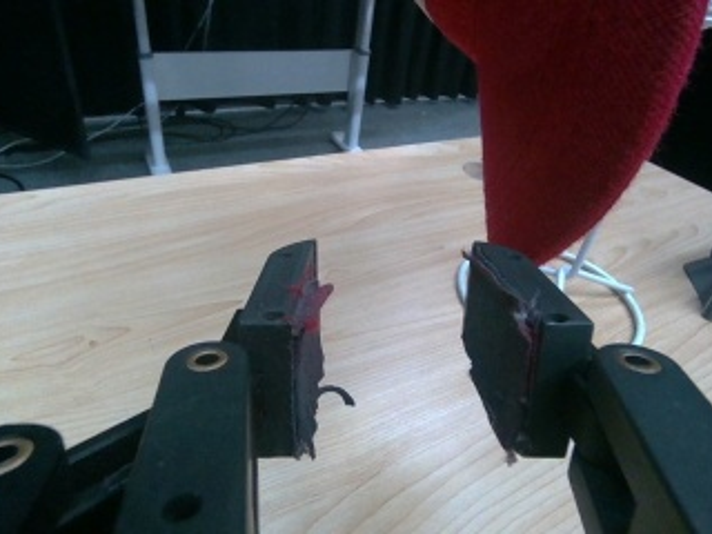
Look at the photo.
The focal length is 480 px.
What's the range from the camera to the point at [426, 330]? roughly 0.33 m
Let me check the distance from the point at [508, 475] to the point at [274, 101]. roughly 2.22 m
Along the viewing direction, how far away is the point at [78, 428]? roughly 0.24 m
